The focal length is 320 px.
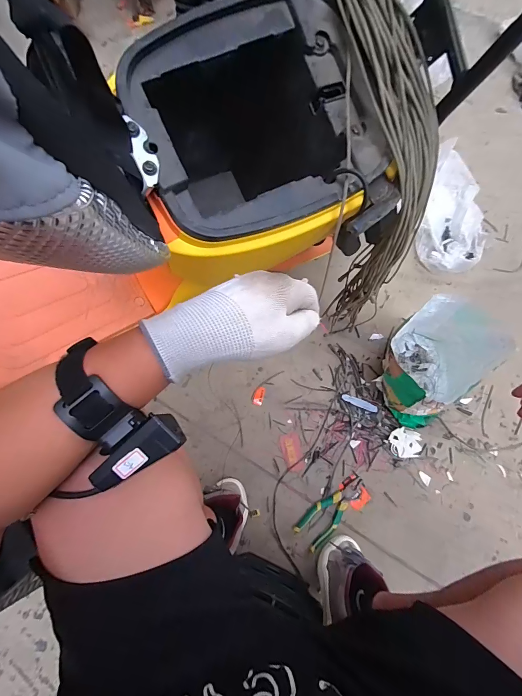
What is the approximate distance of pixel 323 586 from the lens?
0.65 m

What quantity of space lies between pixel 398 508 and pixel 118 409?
0.76 meters

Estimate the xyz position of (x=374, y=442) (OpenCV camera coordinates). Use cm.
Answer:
(28.8, 23.8, 81.8)

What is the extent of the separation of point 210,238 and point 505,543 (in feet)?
3.06

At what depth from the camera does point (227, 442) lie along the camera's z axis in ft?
2.63

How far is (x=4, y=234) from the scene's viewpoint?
0.13 metres

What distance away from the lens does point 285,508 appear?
2.506 ft

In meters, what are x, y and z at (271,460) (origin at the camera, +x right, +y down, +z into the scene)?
(0.026, 0.277, 0.795)

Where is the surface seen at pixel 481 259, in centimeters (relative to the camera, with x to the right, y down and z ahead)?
(69.5, -27.9, 101.9)

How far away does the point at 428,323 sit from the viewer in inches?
34.10

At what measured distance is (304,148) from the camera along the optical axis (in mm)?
455

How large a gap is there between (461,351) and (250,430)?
55.7 cm

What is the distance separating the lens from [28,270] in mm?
607

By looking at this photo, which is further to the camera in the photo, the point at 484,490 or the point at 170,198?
the point at 484,490

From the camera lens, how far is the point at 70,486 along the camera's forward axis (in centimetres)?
26.0

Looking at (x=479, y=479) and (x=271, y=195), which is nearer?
(x=271, y=195)

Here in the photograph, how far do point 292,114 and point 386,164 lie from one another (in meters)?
0.17

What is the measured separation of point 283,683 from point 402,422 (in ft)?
2.03

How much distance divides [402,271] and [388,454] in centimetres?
54.6

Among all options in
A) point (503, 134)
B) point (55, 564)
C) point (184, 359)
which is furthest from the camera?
point (503, 134)

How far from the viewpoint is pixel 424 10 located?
14.11 inches

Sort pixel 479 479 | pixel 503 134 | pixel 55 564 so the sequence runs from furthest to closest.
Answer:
1. pixel 503 134
2. pixel 479 479
3. pixel 55 564
